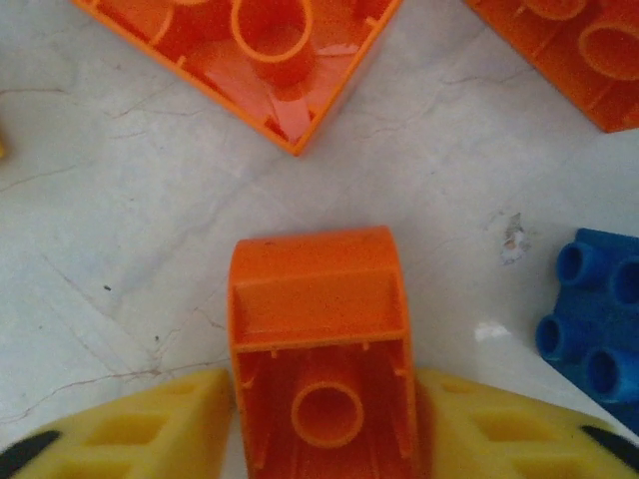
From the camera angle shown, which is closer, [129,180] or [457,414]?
[457,414]

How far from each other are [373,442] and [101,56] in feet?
0.32

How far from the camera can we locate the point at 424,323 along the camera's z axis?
9.0 centimetres

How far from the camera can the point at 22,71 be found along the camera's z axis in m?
0.09

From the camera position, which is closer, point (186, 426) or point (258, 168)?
point (186, 426)

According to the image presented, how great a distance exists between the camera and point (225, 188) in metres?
0.09

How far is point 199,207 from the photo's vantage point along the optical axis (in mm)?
88

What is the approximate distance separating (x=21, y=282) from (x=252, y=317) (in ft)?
0.20

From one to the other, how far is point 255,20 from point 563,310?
3.37 inches

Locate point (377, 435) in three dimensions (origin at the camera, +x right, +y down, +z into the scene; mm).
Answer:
(13, 39, 77)

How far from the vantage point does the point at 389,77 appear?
0.08 m

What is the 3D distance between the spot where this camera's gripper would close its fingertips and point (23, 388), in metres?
0.07

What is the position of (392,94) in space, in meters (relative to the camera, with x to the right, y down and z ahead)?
(0.017, -0.031, 0.084)

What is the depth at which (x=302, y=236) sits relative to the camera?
0.08m

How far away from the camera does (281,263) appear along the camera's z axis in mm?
73

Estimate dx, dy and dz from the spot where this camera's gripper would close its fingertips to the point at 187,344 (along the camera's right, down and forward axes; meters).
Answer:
(-0.031, -0.010, 0.000)

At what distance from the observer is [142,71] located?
8.4 cm

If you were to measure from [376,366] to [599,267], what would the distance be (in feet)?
0.15

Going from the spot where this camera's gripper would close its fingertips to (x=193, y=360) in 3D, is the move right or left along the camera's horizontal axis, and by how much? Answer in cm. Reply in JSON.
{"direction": "left", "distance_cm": 3.0}

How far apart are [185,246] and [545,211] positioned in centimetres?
8.1

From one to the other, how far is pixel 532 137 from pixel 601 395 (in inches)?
2.05

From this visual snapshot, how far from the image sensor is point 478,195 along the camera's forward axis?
86 mm

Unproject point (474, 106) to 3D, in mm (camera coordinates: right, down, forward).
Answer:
(34, -29, 83)
